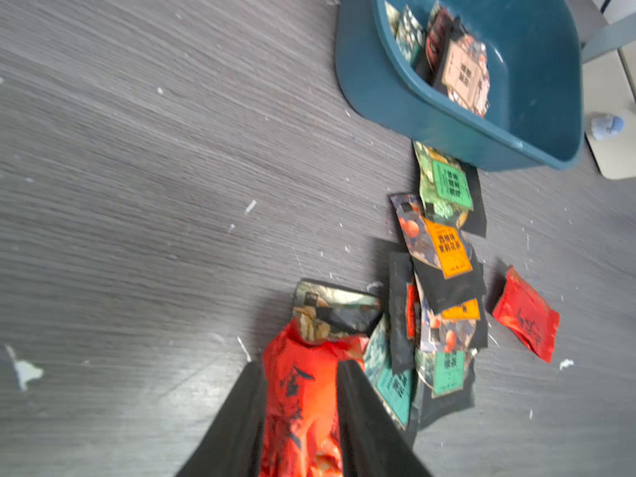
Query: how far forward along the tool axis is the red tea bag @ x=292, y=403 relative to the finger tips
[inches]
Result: 0.8 inches
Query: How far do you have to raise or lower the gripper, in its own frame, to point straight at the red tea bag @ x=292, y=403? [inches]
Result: 1.9 inches down
